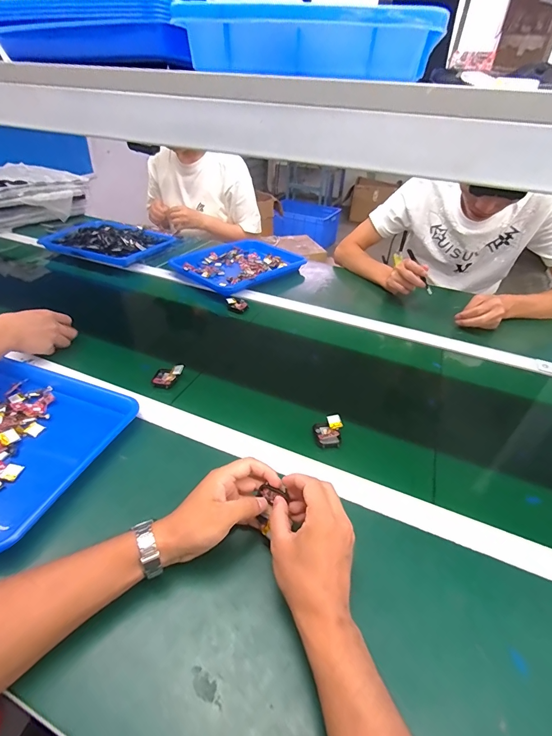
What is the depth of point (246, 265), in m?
0.99
